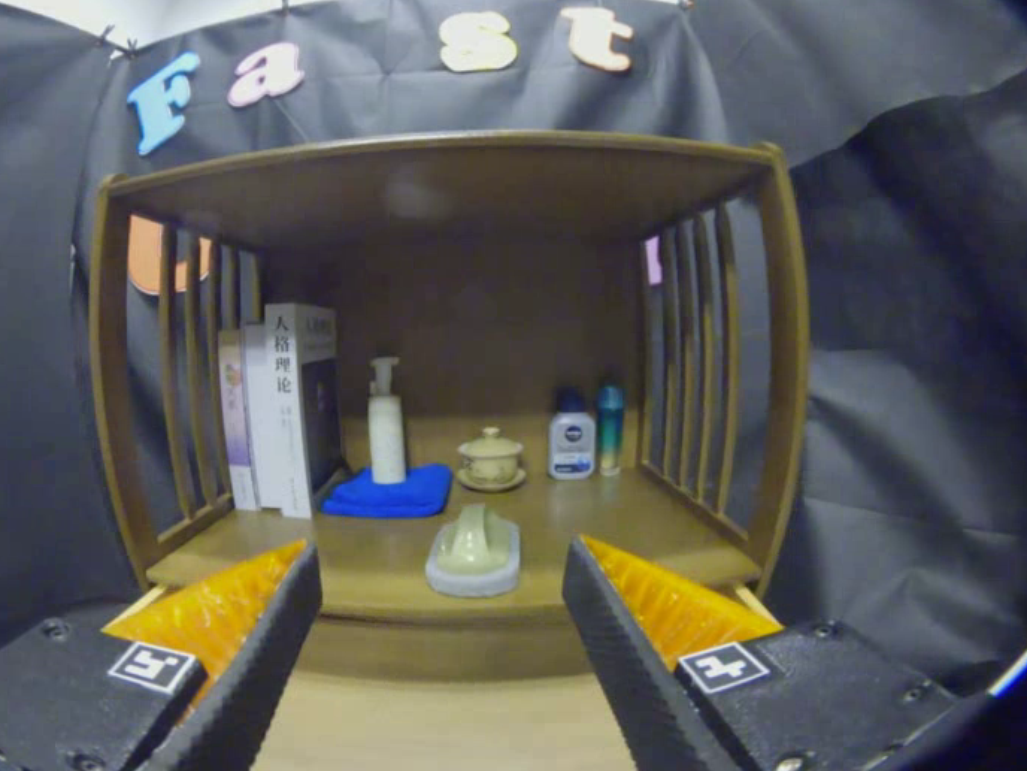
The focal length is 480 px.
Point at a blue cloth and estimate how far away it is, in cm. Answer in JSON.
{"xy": [360, 496], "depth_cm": 51.7}
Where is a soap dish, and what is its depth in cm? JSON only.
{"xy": [473, 586], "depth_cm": 32.4}
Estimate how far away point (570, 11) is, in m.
0.931
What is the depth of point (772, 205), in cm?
29.7
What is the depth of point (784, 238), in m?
0.290
